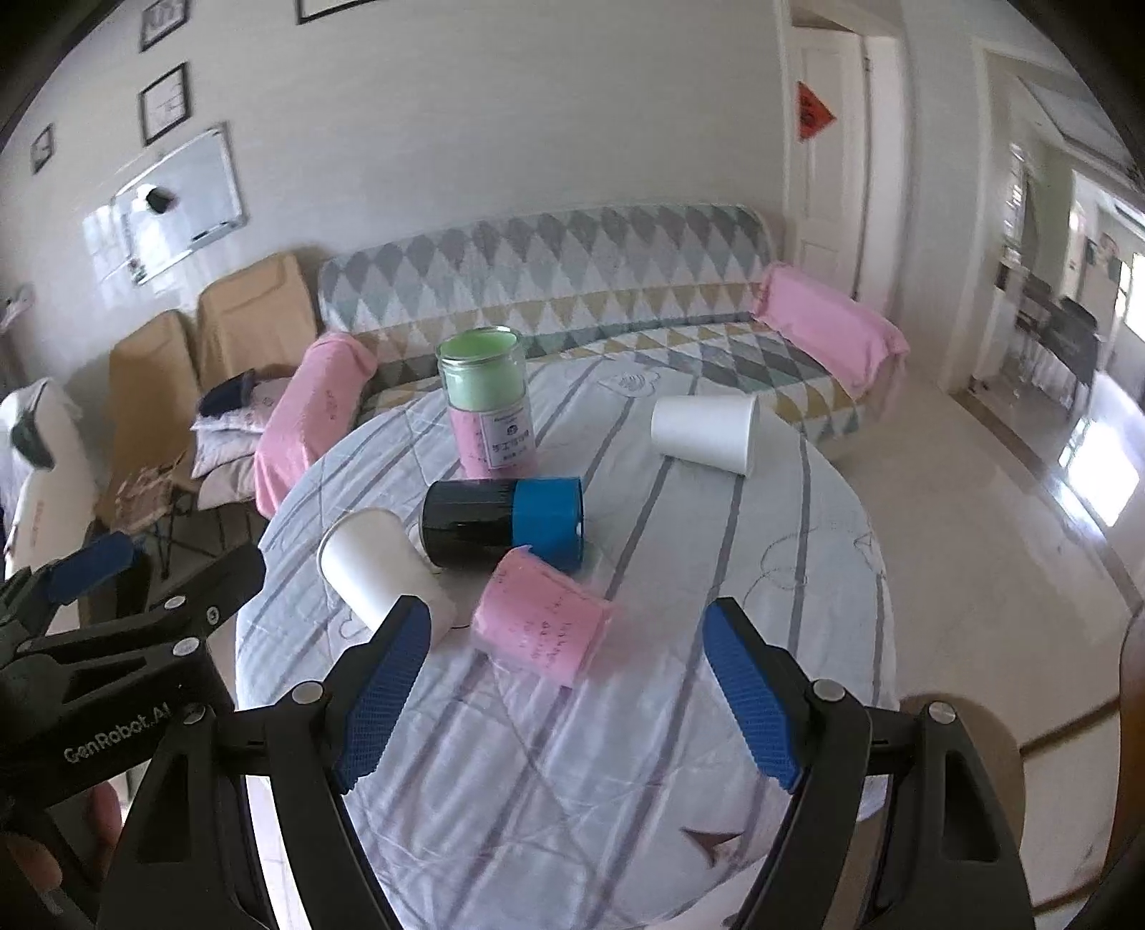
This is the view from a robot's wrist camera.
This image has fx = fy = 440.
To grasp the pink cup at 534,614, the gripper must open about 2.6 inches.
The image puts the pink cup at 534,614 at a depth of 8.8 inches.
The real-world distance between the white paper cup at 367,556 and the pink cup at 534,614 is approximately 4.6 inches.
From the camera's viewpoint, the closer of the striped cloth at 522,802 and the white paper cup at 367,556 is the striped cloth.
